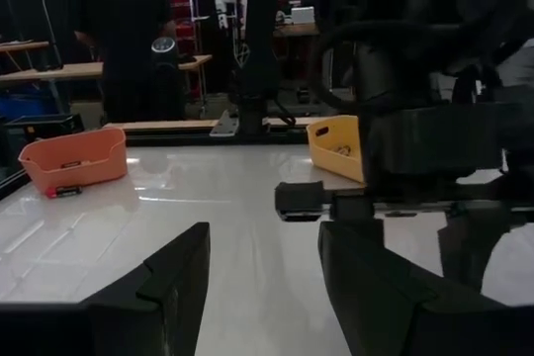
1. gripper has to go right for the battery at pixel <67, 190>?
no
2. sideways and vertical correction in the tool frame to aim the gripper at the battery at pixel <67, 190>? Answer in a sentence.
The sideways and vertical offset from the gripper's axis to the battery at pixel <67, 190> is 25.8 cm left and 12.0 cm down.
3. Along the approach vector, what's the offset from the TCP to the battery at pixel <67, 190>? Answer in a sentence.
Along the gripper's pointing direction, the battery at pixel <67, 190> lies ahead of the fingertips by 34.5 cm.
